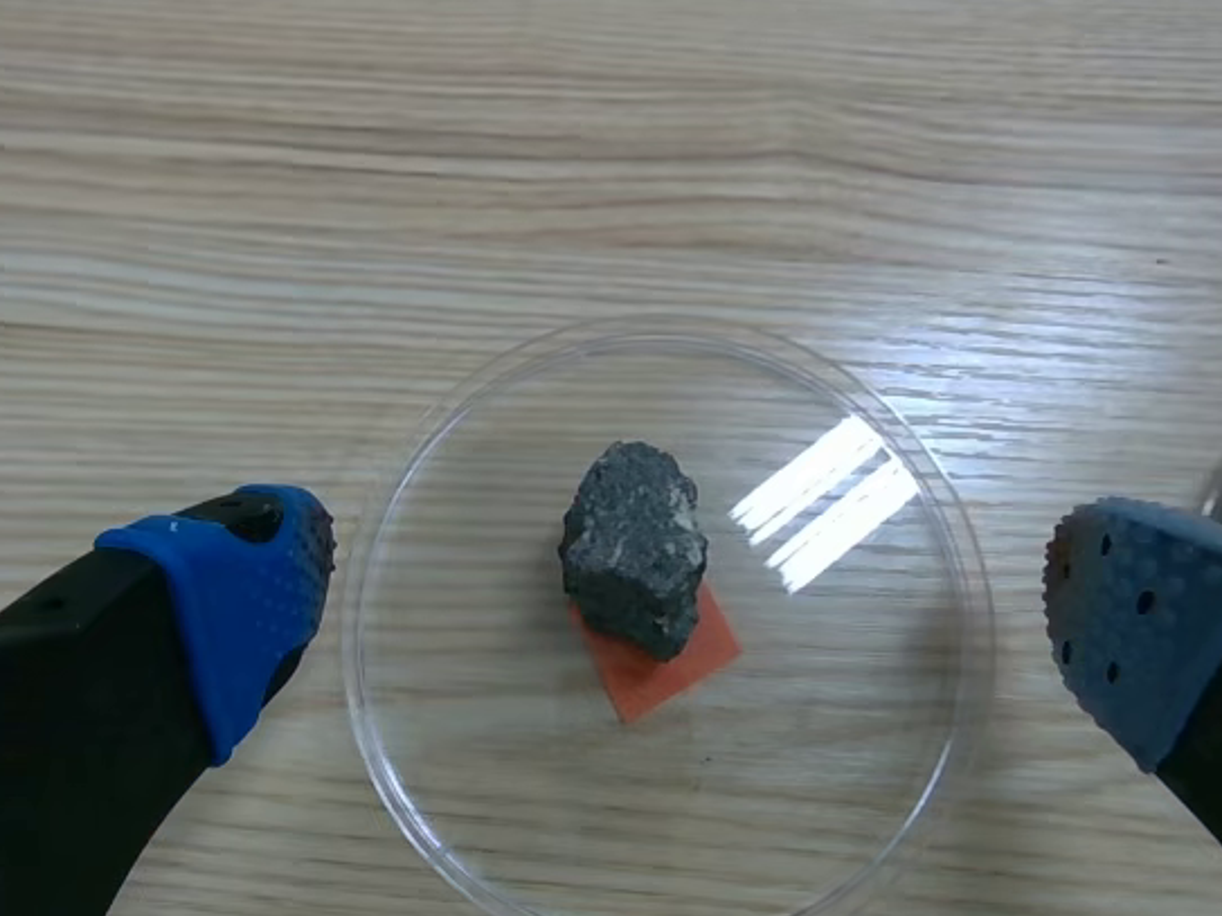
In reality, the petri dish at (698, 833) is 9.9 cm wide.
